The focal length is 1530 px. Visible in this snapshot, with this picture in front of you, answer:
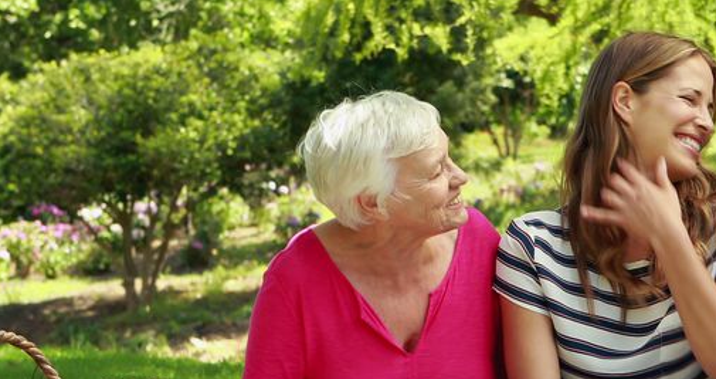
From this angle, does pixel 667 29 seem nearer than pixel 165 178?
Yes

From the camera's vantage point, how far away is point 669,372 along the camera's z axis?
131 inches

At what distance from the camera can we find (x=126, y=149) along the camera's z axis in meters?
12.8

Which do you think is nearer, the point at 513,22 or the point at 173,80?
the point at 513,22

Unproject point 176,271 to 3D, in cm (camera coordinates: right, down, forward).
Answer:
(-188, 86, 1616)

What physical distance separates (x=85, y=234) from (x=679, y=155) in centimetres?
1399

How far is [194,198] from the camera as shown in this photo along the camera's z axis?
13.4 meters

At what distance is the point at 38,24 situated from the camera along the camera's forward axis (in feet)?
58.5

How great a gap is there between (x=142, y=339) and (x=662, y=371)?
9.73 m

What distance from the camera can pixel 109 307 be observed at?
14.2m

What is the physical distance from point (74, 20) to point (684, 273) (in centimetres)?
1449

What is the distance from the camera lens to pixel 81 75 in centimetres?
1326

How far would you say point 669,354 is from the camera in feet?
10.9

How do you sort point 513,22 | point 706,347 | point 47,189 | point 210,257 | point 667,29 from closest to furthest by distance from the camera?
point 706,347 → point 667,29 → point 513,22 → point 47,189 → point 210,257

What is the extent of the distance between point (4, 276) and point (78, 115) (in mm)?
4078

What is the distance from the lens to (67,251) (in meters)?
16.7

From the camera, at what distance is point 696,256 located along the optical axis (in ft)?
10.5

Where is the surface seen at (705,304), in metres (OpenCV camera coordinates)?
(0.72, 0.24, 3.13)

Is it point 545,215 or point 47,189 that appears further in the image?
point 47,189

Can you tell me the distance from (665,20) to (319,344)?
3720mm

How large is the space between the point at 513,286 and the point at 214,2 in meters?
14.2

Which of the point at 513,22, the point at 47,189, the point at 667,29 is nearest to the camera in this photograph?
the point at 667,29

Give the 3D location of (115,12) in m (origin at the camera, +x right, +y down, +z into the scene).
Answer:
(-2.67, -1.96, 17.42)
